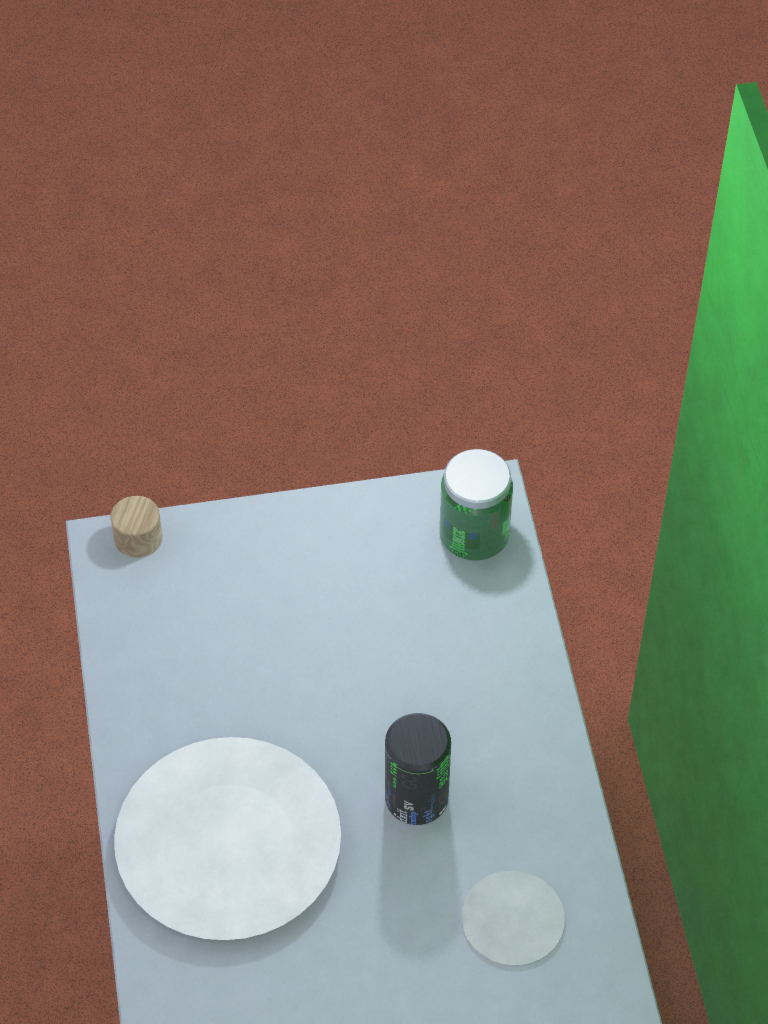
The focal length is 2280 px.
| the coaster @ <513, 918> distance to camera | 2.28 meters |
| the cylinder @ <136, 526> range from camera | 2.51 meters |
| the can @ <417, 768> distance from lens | 2.25 meters |
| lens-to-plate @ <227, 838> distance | 2.33 meters |
